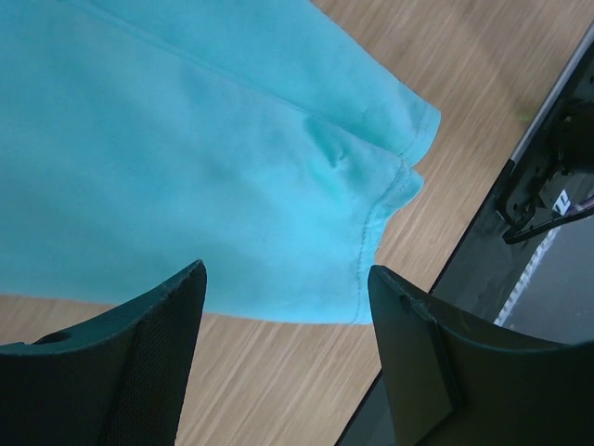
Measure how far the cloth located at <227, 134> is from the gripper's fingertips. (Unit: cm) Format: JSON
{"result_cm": 8.9}
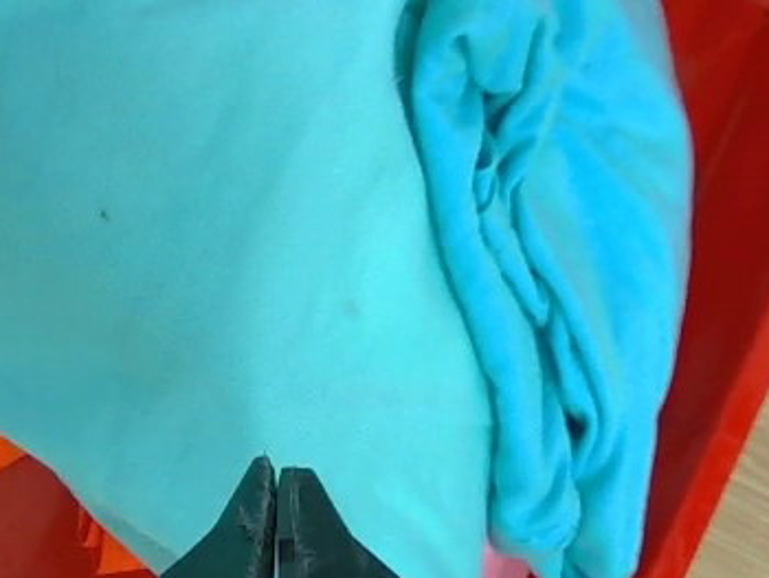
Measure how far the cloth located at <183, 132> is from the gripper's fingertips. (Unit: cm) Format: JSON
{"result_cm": 8.6}
